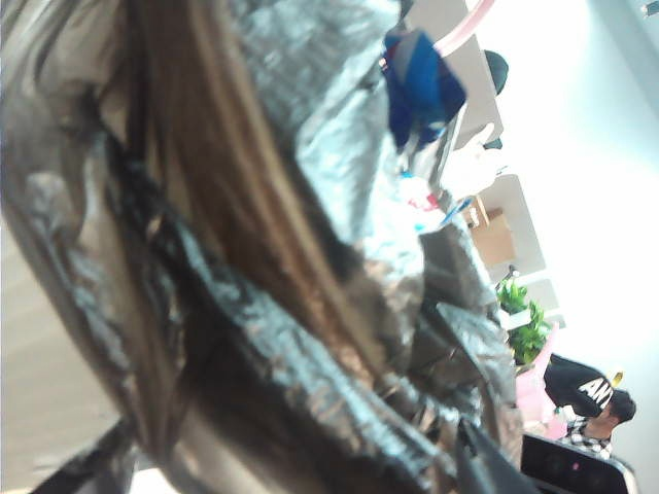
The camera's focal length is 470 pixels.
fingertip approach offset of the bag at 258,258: 2.1cm
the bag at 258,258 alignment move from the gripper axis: 0.8cm left / 2.9cm up
